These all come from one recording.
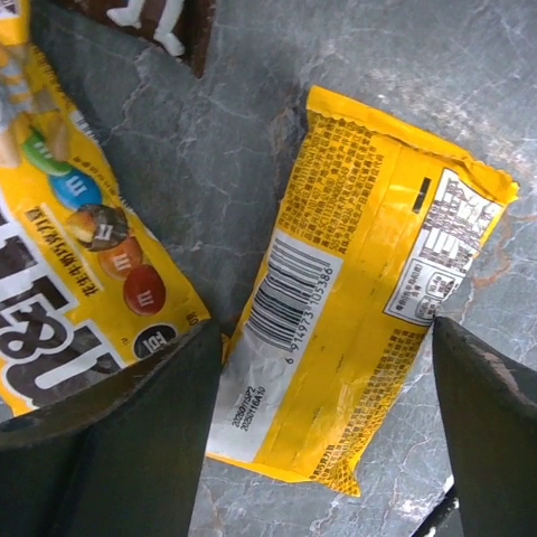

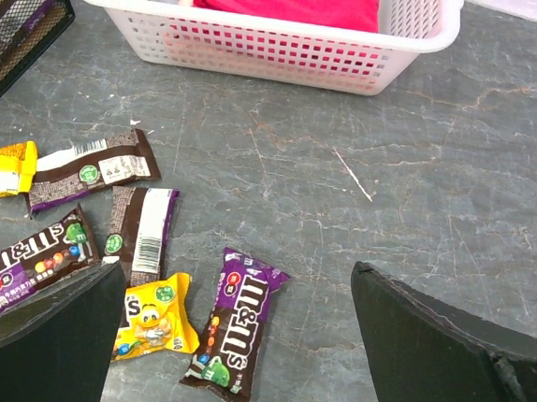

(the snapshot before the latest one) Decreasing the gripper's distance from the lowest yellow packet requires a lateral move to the right.
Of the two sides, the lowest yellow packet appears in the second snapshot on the left.
